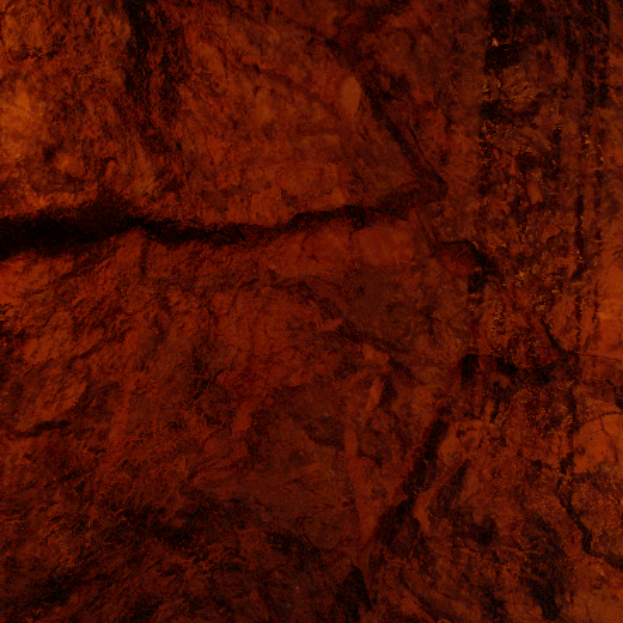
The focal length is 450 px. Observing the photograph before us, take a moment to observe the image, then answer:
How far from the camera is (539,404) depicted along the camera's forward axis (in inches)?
81.5

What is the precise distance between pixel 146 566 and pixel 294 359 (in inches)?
36.0

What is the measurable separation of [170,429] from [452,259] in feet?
4.43

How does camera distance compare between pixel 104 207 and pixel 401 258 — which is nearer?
pixel 104 207

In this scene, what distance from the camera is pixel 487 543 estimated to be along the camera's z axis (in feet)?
6.41

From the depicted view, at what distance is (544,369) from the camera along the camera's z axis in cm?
209

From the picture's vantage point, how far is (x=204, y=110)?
1692mm

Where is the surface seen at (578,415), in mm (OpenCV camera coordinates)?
(1143, 444, 2078)

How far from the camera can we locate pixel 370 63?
6.24 ft

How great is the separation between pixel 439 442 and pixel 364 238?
0.92 meters

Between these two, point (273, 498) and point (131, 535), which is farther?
point (273, 498)

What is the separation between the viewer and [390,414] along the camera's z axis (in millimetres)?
1934

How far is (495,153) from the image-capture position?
2.10 m

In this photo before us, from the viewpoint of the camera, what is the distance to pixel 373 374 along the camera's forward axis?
6.30 ft

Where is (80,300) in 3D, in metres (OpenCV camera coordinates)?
(-0.75, -0.04, 1.39)

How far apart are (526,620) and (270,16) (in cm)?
264

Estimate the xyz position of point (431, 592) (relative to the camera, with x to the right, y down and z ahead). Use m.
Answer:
(0.46, 1.10, 1.86)

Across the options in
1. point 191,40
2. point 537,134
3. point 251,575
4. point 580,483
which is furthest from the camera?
point 537,134

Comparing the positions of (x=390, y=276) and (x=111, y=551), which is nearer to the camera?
(x=111, y=551)

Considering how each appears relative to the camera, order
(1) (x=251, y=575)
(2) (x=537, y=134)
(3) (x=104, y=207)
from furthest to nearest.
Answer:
(2) (x=537, y=134)
(1) (x=251, y=575)
(3) (x=104, y=207)

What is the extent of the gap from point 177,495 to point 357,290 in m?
1.06

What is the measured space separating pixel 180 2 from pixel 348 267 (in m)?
1.21

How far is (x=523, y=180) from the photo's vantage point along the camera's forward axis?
2145mm
